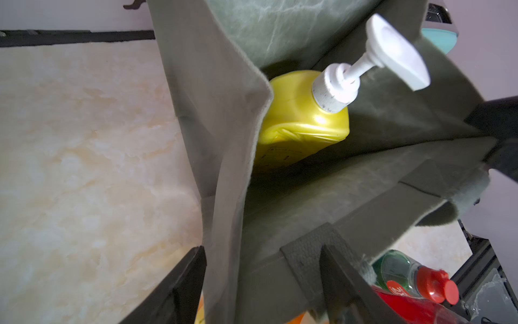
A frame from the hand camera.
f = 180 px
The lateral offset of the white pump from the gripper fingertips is 80 millimetres right.
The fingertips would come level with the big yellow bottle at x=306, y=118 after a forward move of 101 millimetres.
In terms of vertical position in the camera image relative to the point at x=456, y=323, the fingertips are further up.
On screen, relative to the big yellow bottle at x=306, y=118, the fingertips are lower.
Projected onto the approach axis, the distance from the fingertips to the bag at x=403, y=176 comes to 54 millimetres.
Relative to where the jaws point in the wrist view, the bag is 13 millimetres up.
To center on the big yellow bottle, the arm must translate right.
